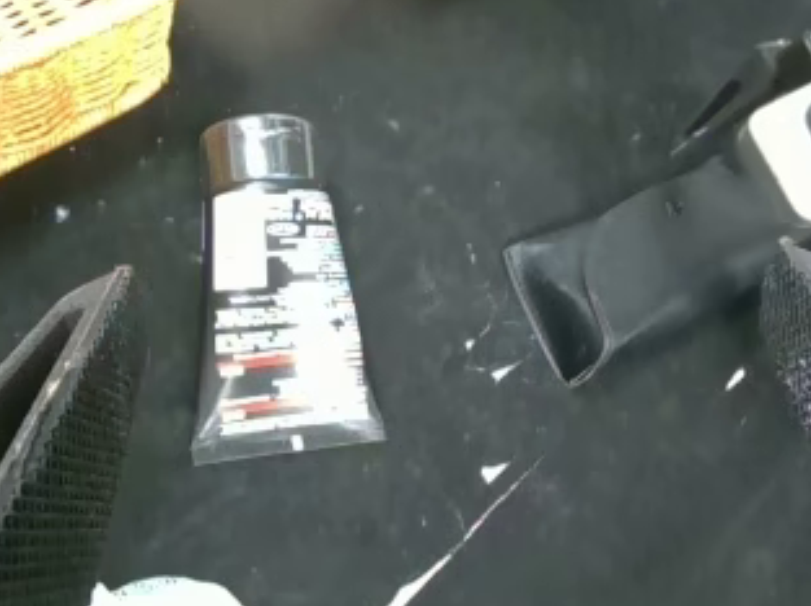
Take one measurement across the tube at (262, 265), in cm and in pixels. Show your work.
True size ≈ 12.9 cm
Endpoints: (241, 118), (289, 454)
Size in the image = √((289 - 241)² + (454 - 118)²) = 339 px
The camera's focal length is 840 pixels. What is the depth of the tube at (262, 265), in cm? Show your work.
Depth = focal length × true size / size in the image = 840 × 12.9 / 339 = 32.0 cm
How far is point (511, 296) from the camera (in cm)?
38.4
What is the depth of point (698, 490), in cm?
37.6
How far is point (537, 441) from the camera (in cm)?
35.8
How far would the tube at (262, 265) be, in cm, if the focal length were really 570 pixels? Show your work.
Depth = focal length × true size / size in the image = 570 × 12.9 / 339 = 21.7 cm
